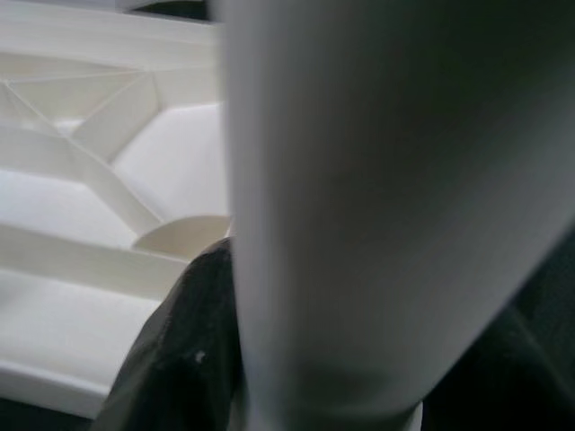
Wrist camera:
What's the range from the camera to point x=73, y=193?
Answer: 23.5 cm
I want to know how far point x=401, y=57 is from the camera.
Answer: 4.0 cm
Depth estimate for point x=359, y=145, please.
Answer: 4.5 cm
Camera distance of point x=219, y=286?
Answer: 6.2 cm
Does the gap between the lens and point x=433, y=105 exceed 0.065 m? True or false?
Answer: false
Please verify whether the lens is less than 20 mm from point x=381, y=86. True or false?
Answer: false
